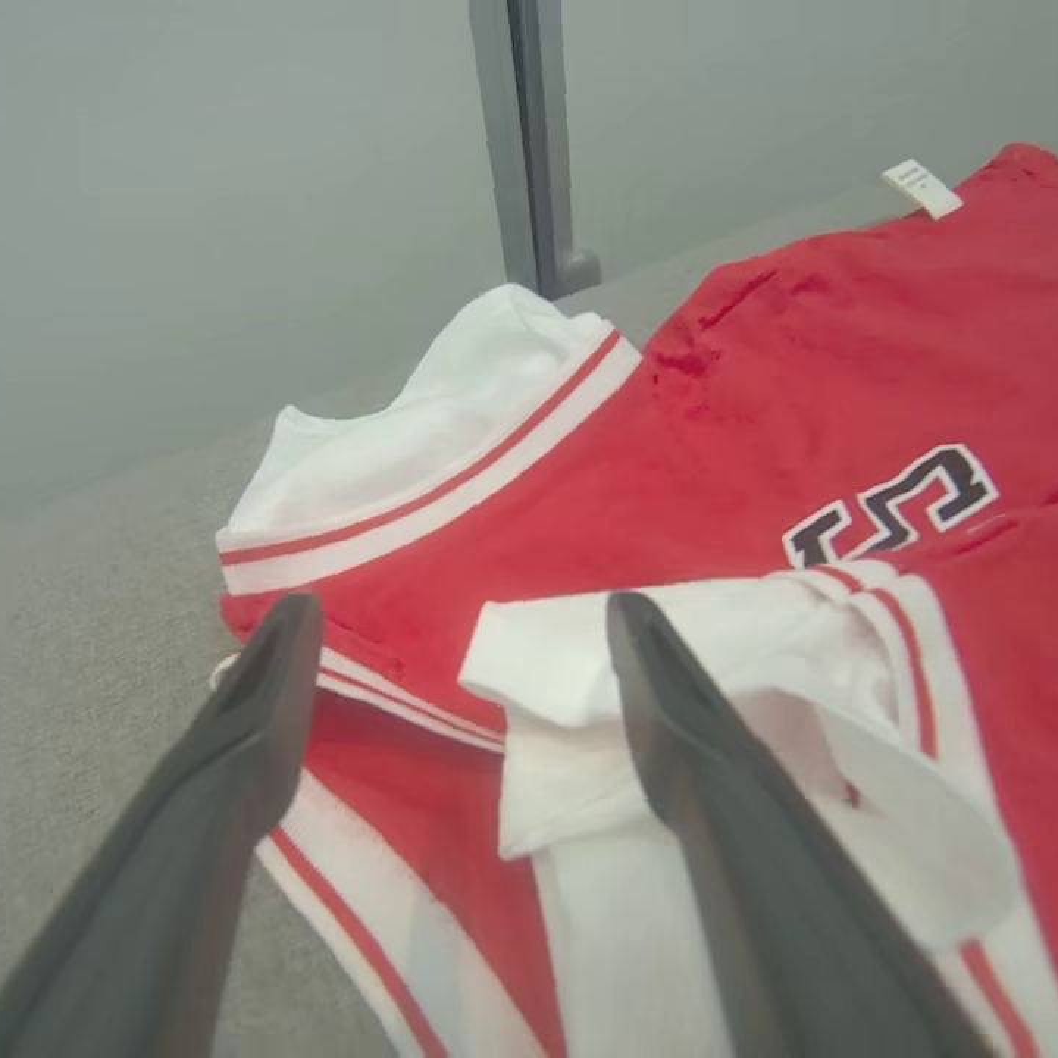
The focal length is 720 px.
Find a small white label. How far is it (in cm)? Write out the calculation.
Location: (910, 178)
Edge pixels: (895, 166), (951, 211)
Apparent span = √((951 − 895)² + (211 − 166)²) = 72 px
Real span ≈ 3.0 cm
Depth = focal length × real span ÷ apparent span = 720 × 3.0 ÷ 72 = 30.0 cm
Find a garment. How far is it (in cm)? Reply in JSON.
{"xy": [891, 372], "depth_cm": 22.1}
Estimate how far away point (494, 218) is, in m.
0.556
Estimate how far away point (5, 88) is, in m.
0.388
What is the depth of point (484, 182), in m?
0.535
